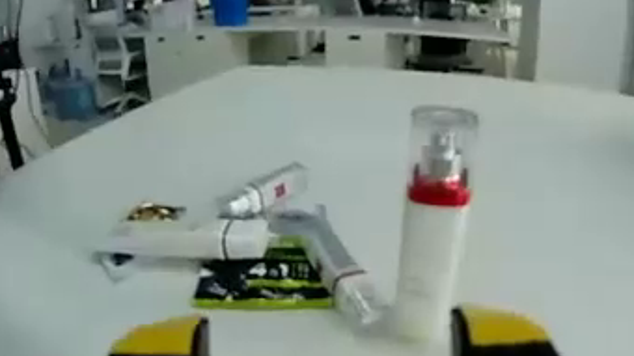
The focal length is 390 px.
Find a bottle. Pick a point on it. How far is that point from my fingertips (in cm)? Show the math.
Where the fingertips would meet: at (360, 302), depth ≈ 12.8 cm
Bottle: at (437, 191), depth ≈ 21.3 cm
Ahead = object depth − fingertip depth = 21.3 − 12.8 = 8.5 cm
Right of the fingertips ≈ 5.0 cm
Down from the fingertips ≈ -2.8 cm
Distance = √(ahead² + right² + down²) = √(8.5² + 5.0² + (-2.8)²) = 10.3 cm
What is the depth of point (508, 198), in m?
0.439
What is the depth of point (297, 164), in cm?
48.0
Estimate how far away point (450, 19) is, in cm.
343.5
